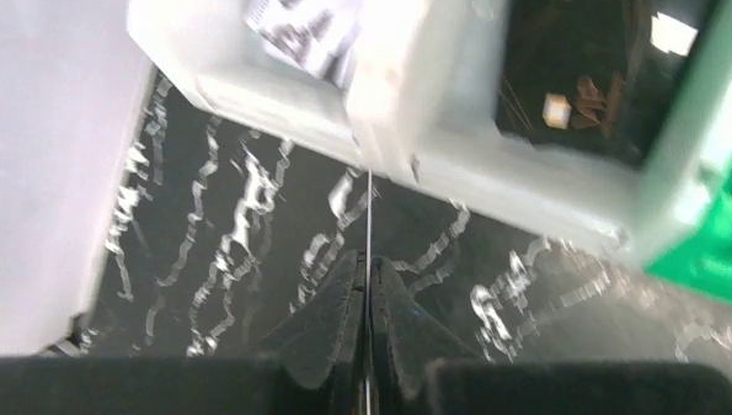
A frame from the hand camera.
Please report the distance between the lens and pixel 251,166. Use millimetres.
That's 332 millimetres.
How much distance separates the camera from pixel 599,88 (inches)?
Estimated at 9 inches.
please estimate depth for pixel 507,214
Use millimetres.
It's 238 millimetres away.
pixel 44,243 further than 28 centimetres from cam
yep
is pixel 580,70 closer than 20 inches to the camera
yep
